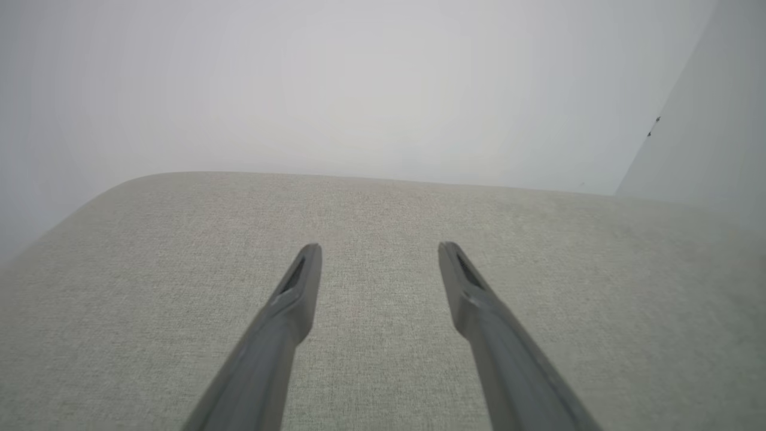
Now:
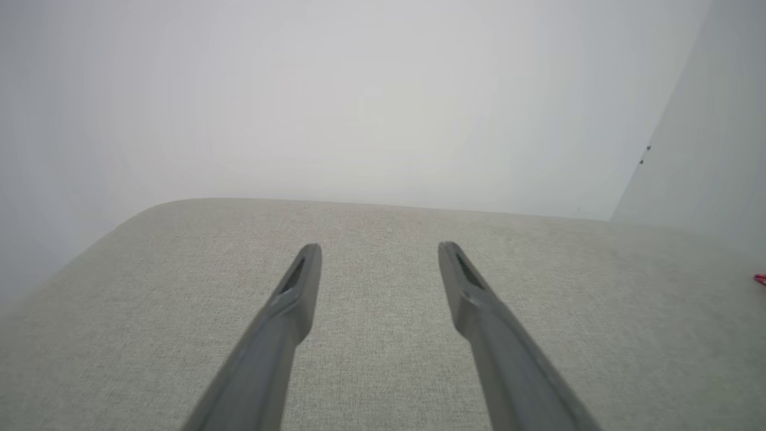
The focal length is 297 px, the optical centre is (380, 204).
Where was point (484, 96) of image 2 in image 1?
[489, 59]
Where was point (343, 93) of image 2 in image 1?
[333, 53]
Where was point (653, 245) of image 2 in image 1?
[666, 221]
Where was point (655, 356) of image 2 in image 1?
[679, 345]
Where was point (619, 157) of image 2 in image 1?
[628, 128]
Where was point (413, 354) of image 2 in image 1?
[416, 348]
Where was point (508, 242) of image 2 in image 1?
[516, 219]
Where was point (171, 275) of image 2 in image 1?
[139, 259]
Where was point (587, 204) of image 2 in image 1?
[591, 178]
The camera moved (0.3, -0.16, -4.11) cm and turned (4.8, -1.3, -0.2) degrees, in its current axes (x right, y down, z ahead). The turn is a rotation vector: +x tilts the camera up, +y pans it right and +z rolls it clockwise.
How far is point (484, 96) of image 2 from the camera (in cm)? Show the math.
In image 1: (489, 59)
Lens distortion: small
With the camera's turn undone = (489, 59) rotated by (-4.8, 1.3, 0.2) degrees = (493, 88)
Parallax in x = 493 - 484 = 9 px, too small to triangulate
Depth by eye ≈ 60.3 cm
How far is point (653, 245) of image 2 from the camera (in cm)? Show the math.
In image 1: (666, 221)
Lens distortion: too large to triangulate
Depth by eye ≈ 45.7 cm
